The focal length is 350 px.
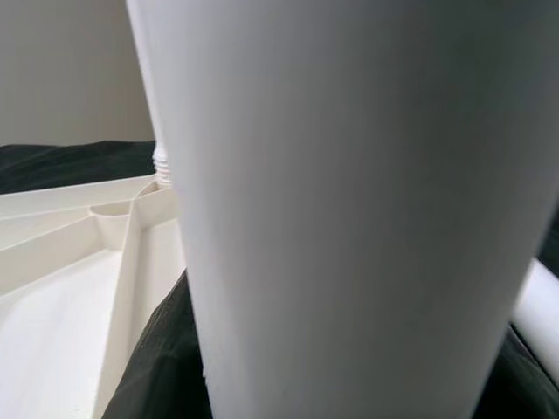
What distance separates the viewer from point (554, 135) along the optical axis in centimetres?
5.2

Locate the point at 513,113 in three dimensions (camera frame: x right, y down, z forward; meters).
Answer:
(0.030, -0.012, 0.045)

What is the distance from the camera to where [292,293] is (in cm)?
5.2

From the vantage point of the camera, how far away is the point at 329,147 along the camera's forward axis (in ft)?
0.146

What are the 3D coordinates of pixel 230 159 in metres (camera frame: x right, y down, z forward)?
(-0.007, -0.006, 0.049)

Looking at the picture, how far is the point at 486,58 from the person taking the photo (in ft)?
0.137

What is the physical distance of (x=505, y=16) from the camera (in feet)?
0.131

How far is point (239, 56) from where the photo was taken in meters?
0.044

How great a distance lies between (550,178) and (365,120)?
42 millimetres

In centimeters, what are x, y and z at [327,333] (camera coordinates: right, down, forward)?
(0.7, 2.0, 5.4)

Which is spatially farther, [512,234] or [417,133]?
[512,234]

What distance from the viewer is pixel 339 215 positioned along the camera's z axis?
4.7 centimetres

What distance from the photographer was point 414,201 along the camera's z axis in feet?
0.152

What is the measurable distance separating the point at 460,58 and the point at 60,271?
0.955 feet

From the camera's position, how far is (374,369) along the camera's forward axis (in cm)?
5.6

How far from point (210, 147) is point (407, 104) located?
0.027m

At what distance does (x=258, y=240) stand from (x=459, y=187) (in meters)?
0.029

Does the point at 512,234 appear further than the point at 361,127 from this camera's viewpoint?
Yes

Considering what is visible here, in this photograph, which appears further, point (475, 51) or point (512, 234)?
point (512, 234)
